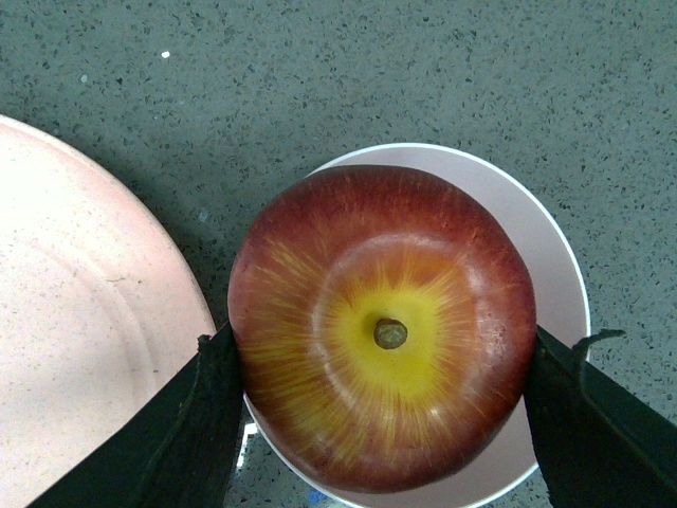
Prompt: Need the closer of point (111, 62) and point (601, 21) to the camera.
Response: Of point (111, 62) and point (601, 21), nearest the camera position is point (111, 62).

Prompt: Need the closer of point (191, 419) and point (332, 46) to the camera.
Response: Of point (191, 419) and point (332, 46), nearest the camera position is point (191, 419).

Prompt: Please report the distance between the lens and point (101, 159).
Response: The distance between the lens and point (101, 159) is 17.0 centimeters.

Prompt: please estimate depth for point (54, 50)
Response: The scene depth at point (54, 50) is 17.5 centimeters.

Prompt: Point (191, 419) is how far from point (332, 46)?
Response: Measured in 3D, the distance from point (332, 46) to point (191, 419) is 18.0 centimeters.

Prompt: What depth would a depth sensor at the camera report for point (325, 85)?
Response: The distance between the lens and point (325, 85) is 19.1 centimeters.

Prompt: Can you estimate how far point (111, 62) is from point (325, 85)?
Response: The distance of point (325, 85) from point (111, 62) is about 9.2 centimeters.

